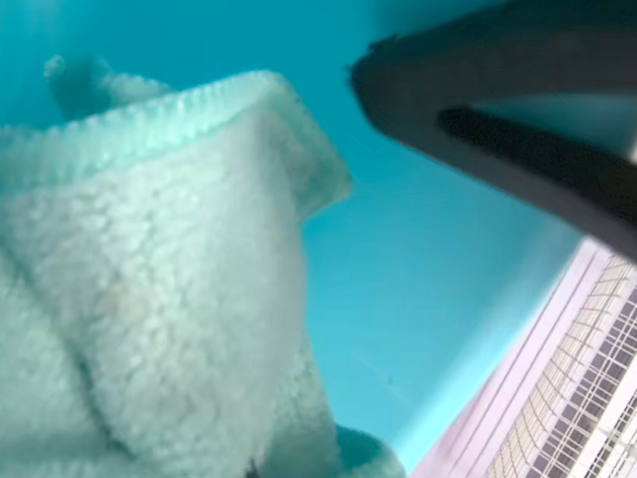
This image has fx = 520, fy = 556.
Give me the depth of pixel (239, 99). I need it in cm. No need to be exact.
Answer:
I'd say 7 centimetres.
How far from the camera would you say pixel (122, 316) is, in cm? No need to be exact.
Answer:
It's about 6 centimetres away.
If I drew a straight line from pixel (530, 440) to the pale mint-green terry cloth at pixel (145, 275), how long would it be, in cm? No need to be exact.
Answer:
It comes to 60 centimetres.
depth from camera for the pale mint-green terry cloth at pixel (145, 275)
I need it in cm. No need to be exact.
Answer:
Roughly 6 centimetres from the viewpoint.
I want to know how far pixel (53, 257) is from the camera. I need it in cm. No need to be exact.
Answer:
Around 6 centimetres.
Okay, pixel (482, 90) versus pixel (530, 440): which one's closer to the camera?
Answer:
Pixel (482, 90), I think.
